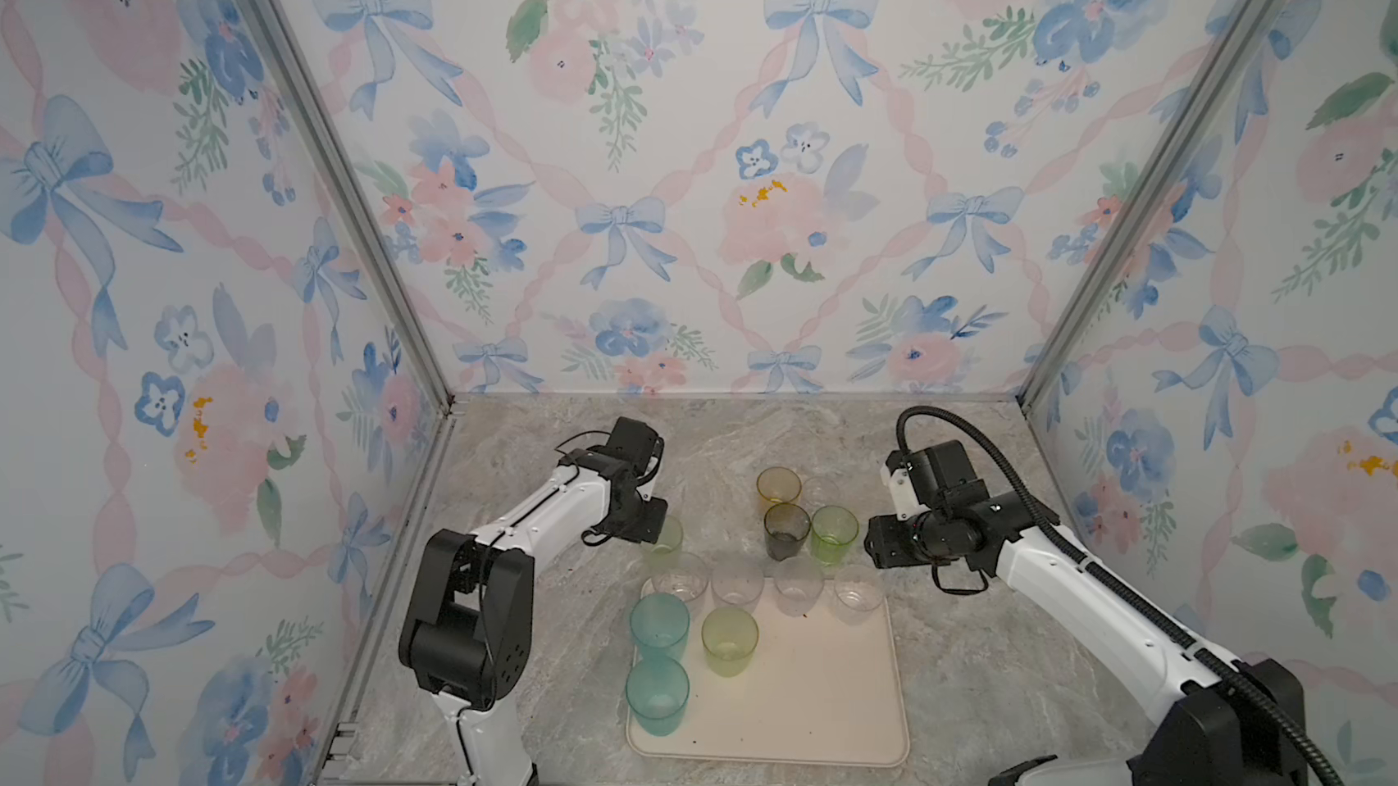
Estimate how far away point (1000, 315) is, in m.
1.145
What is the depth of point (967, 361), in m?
1.231
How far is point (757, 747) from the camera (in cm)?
81.7
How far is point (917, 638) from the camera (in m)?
0.924
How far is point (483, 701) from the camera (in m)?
0.520
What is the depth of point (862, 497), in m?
1.102
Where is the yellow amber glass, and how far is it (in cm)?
(778, 484), 102.5 cm
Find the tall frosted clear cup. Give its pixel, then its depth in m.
(738, 579), 0.936 m
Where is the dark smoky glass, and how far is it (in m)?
(787, 524), 1.008 m
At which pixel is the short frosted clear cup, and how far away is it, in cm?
(799, 584), 97.1 cm
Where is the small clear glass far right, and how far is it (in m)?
(857, 590), 0.947 m
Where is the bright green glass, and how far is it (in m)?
(830, 529), 1.044 m
